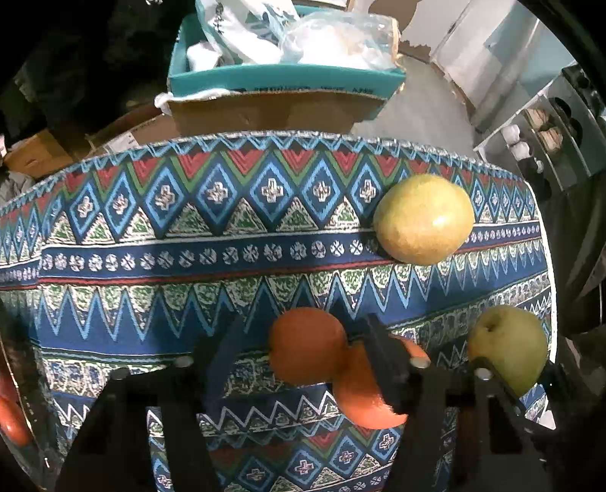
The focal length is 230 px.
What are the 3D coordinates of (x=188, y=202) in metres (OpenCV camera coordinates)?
(-0.075, -0.029, 0.138)

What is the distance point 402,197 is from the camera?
12.9 cm

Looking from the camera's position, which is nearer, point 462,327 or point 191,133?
point 462,327

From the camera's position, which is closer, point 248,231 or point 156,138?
point 248,231

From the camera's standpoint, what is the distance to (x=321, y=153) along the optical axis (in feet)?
0.515

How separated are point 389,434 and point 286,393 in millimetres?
100

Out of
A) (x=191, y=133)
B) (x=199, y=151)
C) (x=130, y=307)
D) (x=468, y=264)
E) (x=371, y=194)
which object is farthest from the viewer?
(x=191, y=133)

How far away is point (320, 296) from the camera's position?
0.502 ft

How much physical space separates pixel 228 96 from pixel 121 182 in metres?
0.198

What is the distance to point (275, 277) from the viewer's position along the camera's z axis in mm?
148

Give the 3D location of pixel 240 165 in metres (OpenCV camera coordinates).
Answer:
(-0.041, -0.054, 0.146)

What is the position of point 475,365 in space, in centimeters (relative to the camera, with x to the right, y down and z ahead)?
(10.5, 7.1, 9.7)

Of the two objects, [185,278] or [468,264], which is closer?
[185,278]

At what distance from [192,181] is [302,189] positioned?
0.075 m

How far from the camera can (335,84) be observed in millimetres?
272

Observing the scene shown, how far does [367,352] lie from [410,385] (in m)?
0.030

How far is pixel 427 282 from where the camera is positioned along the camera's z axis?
0.175m

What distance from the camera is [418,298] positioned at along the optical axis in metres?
0.170

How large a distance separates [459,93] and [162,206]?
171.9cm

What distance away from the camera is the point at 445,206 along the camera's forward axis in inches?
4.81

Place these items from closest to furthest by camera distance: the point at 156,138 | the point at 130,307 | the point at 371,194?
the point at 130,307 → the point at 371,194 → the point at 156,138

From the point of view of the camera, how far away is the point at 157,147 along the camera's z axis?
131 millimetres

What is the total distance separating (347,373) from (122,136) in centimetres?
58.7
